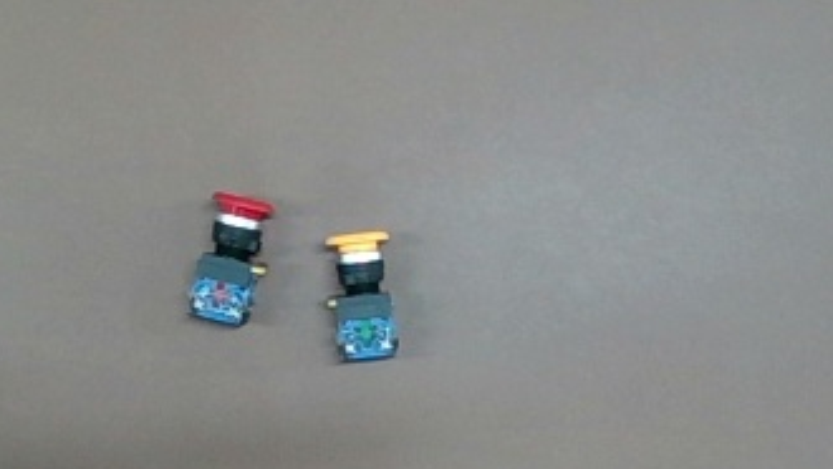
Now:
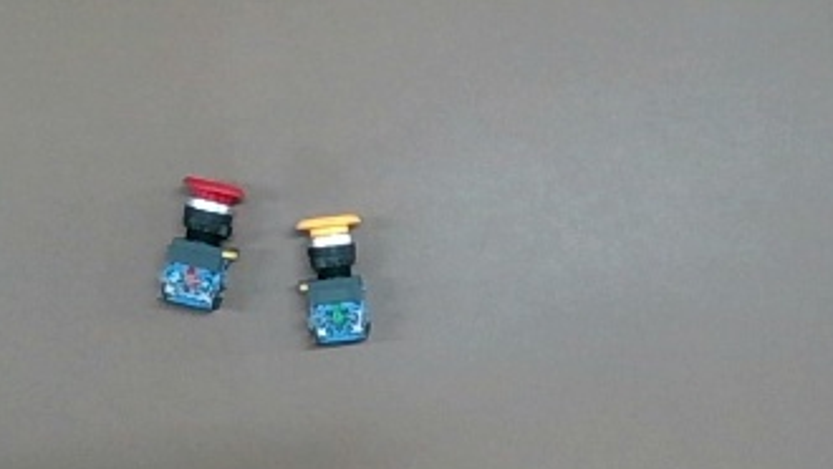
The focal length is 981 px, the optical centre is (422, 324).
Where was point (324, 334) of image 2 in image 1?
[352, 350]
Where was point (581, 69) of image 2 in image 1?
[611, 85]
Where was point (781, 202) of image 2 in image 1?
[811, 220]
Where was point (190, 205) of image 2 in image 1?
[219, 220]
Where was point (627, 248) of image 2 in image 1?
[655, 265]
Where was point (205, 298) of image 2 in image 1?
[234, 314]
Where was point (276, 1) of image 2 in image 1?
[306, 16]
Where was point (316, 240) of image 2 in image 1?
[345, 256]
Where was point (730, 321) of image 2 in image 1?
[759, 339]
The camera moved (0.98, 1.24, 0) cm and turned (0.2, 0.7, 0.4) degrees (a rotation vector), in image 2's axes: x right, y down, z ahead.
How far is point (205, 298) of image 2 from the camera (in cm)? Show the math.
In image 1: (234, 314)
Lens distortion: small
Corrected for the turn = (234, 314) rotated by (-0.2, -0.7, -0.4) degrees = (221, 319)
Parallax in y = 319 - 298 = 21 px
Pixels from centre = 319 - 324 = -5 px
Depth = (focal length · move down - pixels from centre · move ahead) / parallax = (981 · 1.24 - (-5) · 0) / 21 = (1216.44 - 0) / 21 = 1216.44 / 21 = 57.9 cm
